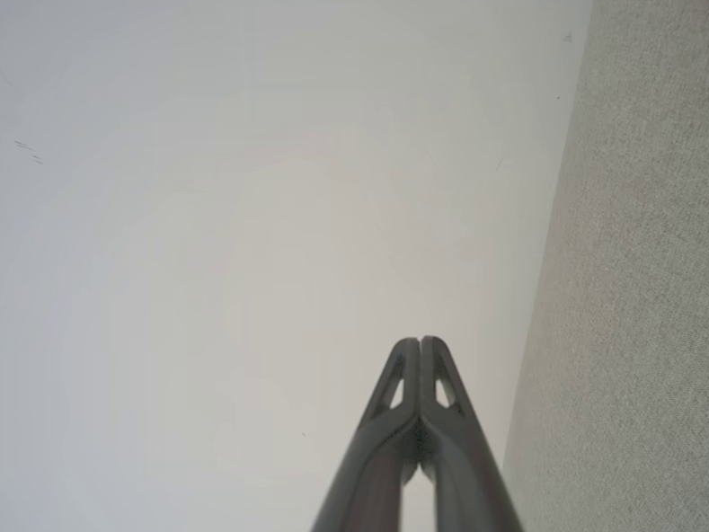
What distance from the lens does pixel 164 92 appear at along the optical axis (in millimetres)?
502

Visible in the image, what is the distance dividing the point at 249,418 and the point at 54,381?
24.8cm

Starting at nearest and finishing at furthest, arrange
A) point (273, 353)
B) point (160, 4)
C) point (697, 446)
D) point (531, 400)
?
point (697, 446) → point (531, 400) → point (160, 4) → point (273, 353)

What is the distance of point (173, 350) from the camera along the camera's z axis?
596 mm

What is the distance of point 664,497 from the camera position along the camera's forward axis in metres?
0.175

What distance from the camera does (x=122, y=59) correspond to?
0.494 metres

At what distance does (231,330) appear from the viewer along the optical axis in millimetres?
589

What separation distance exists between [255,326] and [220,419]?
155mm

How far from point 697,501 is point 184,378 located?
23.07 inches

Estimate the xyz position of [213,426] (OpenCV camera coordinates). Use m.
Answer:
(-0.198, 0.226, 0.634)

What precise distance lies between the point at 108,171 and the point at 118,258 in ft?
0.327

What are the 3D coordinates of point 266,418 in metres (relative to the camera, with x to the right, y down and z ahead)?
(-0.125, 0.216, 0.632)

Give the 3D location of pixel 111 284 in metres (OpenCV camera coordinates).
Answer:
(-0.288, 0.024, 0.569)

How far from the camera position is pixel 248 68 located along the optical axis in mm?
487

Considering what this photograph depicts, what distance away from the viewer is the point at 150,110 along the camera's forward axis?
509 mm

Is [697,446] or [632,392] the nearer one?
[697,446]

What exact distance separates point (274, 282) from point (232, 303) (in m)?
0.061

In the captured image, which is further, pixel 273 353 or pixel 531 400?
pixel 273 353

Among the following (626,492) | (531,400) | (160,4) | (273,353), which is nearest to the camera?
(626,492)

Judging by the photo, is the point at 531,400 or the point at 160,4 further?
the point at 160,4

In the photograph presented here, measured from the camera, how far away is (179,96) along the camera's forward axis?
50.3 cm

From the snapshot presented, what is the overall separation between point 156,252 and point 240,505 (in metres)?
0.406

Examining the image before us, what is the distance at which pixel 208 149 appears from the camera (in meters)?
0.519
